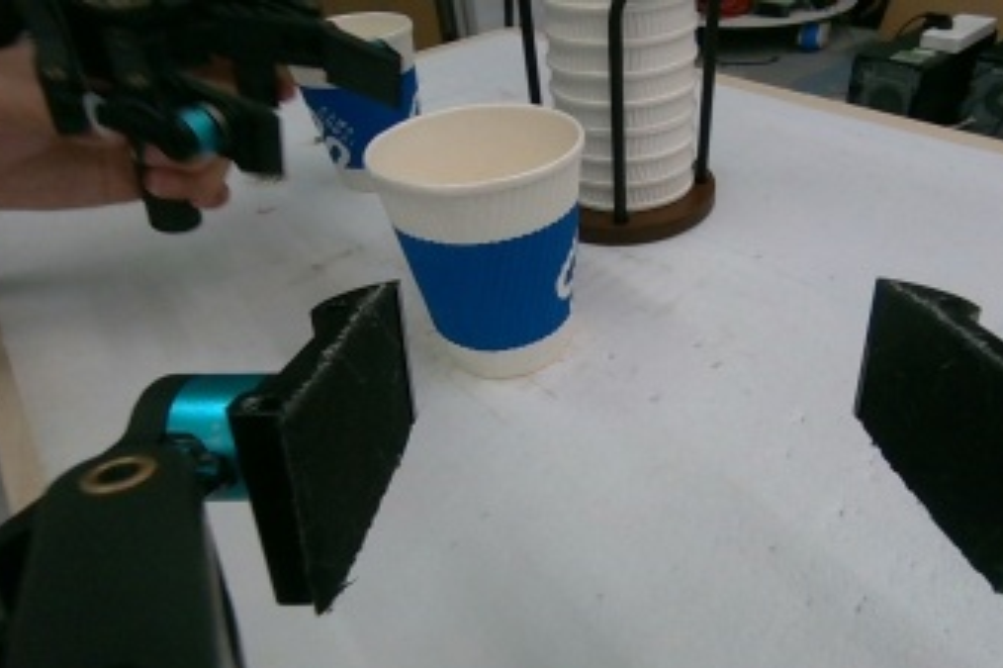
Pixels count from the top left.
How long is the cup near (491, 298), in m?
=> 0.108 m
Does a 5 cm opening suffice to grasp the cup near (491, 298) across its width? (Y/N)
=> N
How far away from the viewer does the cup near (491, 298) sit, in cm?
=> 24.1 cm
